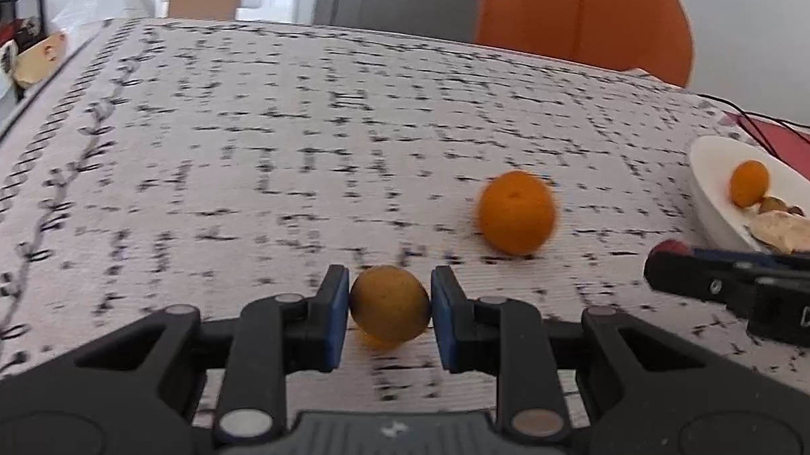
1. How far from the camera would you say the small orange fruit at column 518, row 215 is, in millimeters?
roughly 235 millimeters
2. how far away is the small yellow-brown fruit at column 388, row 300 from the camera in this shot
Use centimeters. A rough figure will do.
roughly 13 centimeters
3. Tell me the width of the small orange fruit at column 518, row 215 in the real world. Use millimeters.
roughly 41 millimeters
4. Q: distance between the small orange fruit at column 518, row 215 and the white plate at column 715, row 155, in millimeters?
roughly 231 millimeters
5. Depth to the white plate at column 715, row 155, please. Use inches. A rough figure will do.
roughly 14 inches
